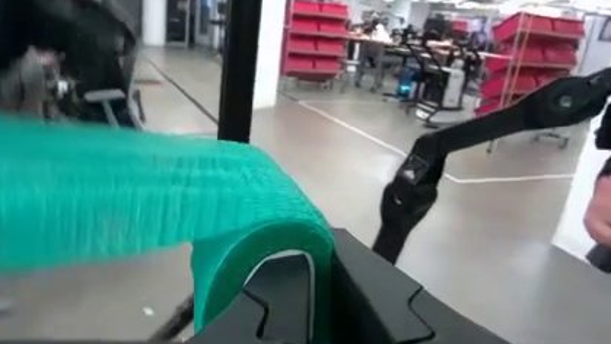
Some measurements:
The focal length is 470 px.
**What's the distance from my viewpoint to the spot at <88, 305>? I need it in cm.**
around 219.2 cm

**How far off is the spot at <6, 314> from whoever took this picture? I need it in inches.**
around 80.3 in

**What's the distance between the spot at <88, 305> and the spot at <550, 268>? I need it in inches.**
around 110.1 in

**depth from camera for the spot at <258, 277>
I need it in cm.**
around 7.9 cm

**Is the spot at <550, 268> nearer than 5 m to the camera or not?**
yes

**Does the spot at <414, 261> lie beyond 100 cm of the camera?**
yes

